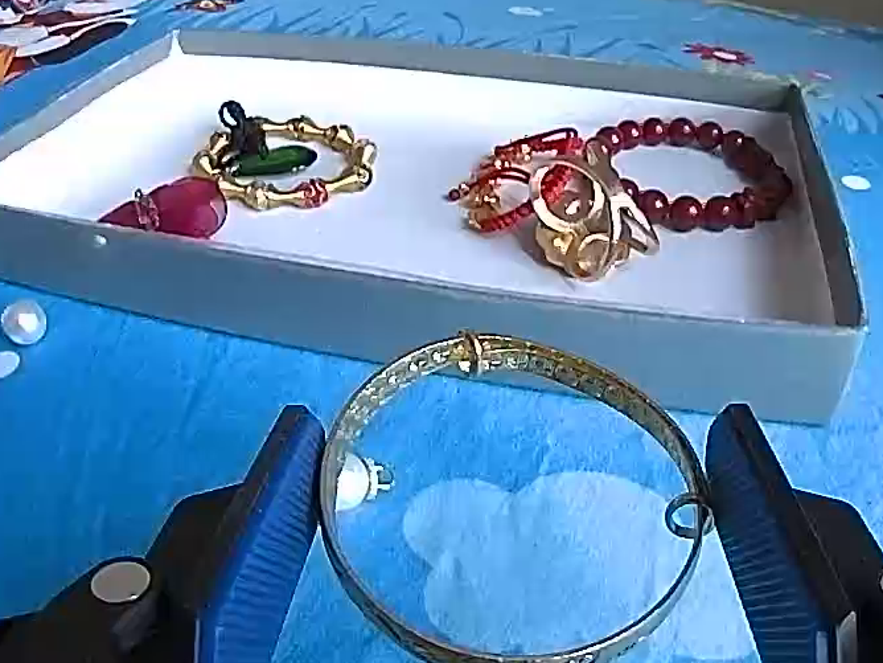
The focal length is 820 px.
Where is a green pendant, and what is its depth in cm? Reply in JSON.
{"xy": [280, 159], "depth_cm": 29.8}
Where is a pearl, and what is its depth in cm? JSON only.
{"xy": [23, 320], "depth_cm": 20.7}
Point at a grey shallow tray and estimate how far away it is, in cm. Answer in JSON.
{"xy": [787, 368], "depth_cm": 18.9}
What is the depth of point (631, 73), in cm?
33.5
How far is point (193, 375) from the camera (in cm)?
20.7
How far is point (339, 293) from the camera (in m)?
0.203
